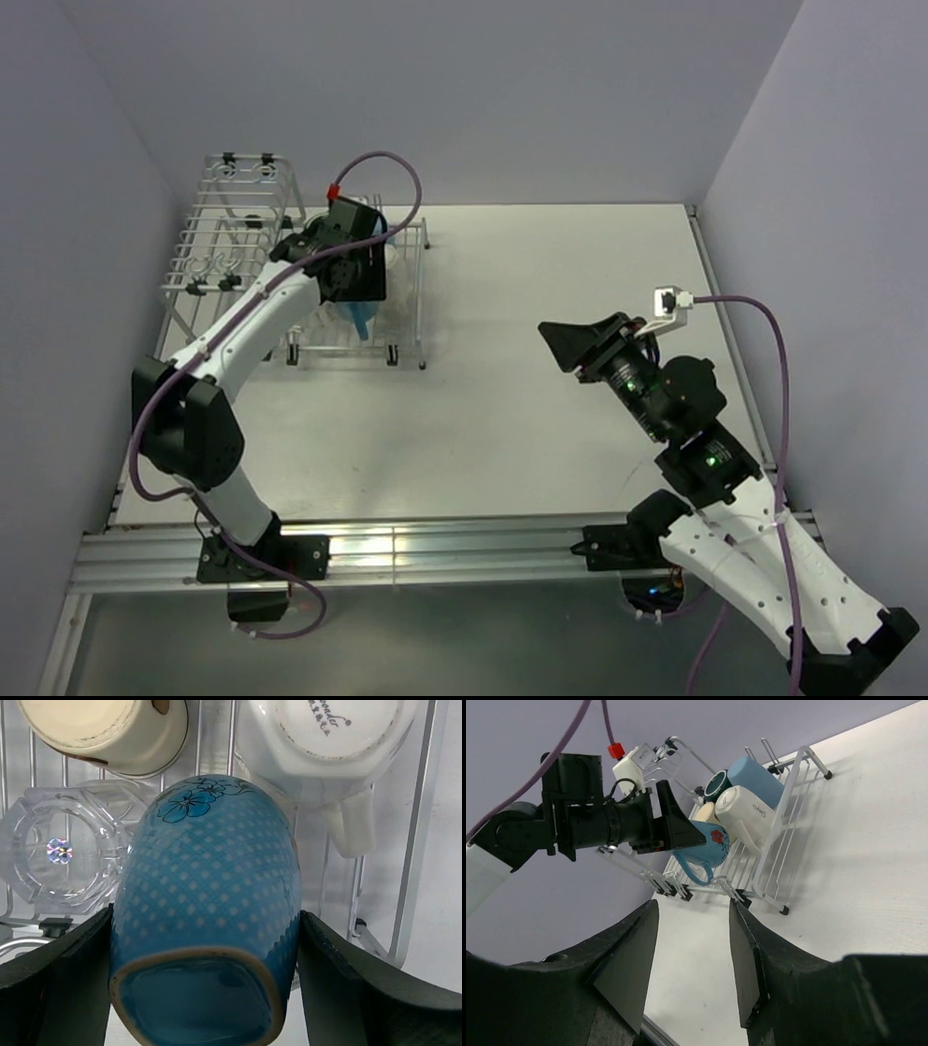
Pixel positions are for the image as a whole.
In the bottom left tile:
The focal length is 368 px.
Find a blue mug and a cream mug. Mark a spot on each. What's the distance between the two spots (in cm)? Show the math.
Blue mug: at (204, 919), depth ≈ 10.5 cm
Cream mug: at (101, 708), depth ≈ 16.6 cm
Gap in the image plane ≈ 10.2 cm
Depth gap = 16.6 - 10.5 = 6.1 cm
Distance = √(gap in the image plane² + depth gap²) = √(10.2² + 6.1²) = 11.9 cm
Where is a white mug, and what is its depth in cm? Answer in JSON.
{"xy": [330, 713], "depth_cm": 13.4}
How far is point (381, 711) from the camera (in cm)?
13.2
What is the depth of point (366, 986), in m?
0.077
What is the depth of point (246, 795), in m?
0.151
